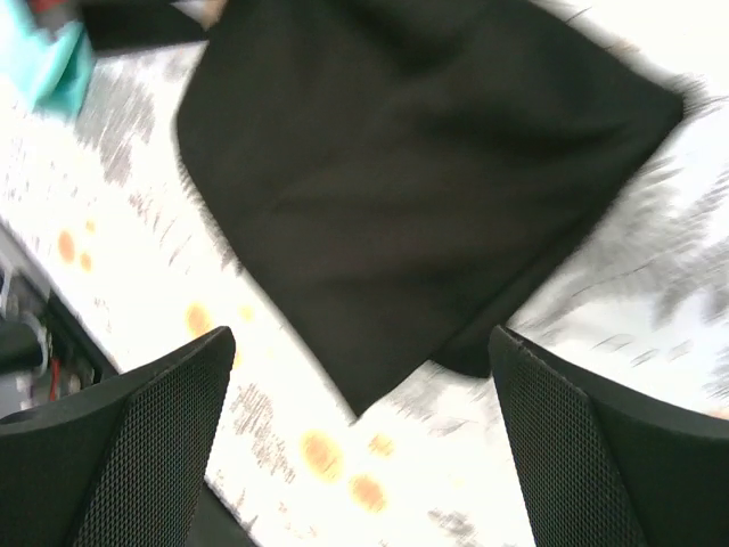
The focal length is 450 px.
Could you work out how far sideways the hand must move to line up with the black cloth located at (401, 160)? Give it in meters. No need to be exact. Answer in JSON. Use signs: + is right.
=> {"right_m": 0.02}
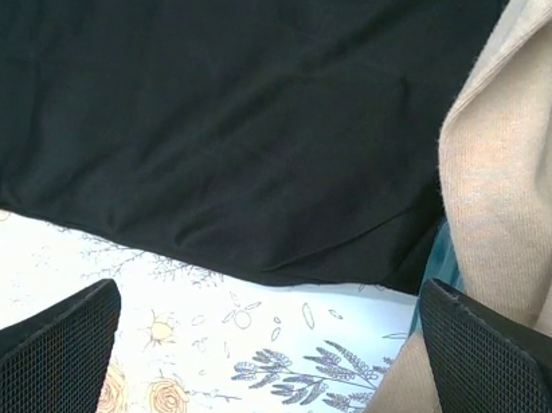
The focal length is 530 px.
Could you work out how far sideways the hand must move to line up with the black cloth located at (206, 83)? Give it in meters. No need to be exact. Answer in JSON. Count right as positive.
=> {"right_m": -0.03}
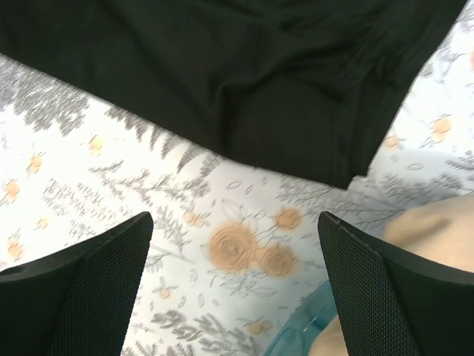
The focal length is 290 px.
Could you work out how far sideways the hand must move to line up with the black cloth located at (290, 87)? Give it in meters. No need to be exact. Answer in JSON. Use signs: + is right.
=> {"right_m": 0.04}
